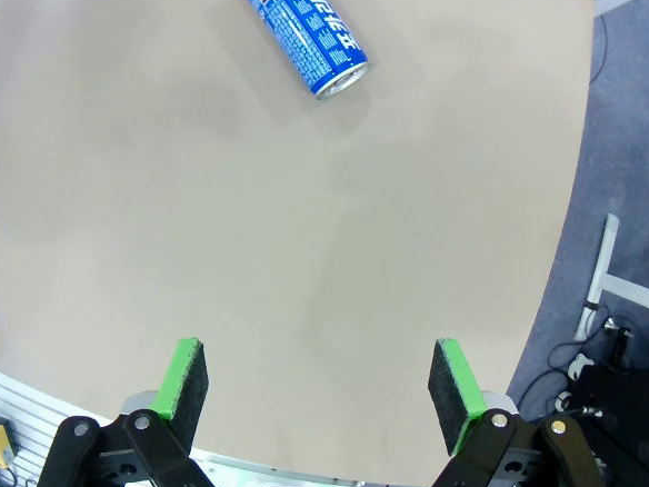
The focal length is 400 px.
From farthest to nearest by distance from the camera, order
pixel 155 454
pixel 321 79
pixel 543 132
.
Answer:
pixel 543 132 > pixel 321 79 > pixel 155 454

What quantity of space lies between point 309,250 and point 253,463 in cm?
23.3

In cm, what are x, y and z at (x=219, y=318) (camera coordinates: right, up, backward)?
(-9.3, -6.6, -34.3)

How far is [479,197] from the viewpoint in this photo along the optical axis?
34.4cm

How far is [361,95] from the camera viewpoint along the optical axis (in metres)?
0.326

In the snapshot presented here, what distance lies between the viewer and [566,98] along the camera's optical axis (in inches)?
13.28

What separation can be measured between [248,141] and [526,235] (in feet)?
0.881

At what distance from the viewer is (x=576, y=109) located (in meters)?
0.339

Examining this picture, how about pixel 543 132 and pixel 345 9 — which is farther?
pixel 543 132

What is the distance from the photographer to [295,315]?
0.346 meters

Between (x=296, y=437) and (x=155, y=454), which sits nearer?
(x=155, y=454)

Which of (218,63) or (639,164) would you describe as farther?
(639,164)

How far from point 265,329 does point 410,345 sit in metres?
0.133

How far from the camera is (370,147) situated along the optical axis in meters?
0.332

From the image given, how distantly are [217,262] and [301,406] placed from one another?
15.6cm

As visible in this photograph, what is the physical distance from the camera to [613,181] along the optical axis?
1.243m

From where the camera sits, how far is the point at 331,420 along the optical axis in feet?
1.189

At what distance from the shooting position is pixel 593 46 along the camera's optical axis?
3.861 feet

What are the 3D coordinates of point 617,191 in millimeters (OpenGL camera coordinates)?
(1123, 203, -1249)

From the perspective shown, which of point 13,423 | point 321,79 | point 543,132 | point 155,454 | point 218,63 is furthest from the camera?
point 13,423

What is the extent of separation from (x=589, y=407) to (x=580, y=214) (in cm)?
70.1

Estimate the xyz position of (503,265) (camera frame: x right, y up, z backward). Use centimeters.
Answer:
(16.9, -2.0, -35.4)

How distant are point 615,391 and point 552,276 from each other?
482mm
